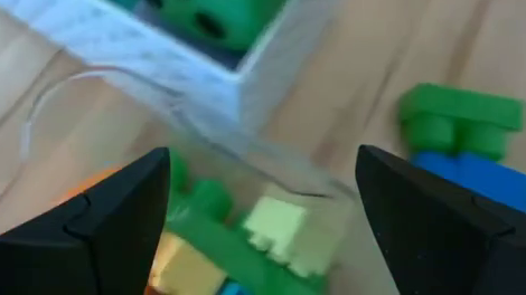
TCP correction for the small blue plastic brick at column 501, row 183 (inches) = 5.5 to the right / 2.3 down
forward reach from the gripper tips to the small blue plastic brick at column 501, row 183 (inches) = 3.0
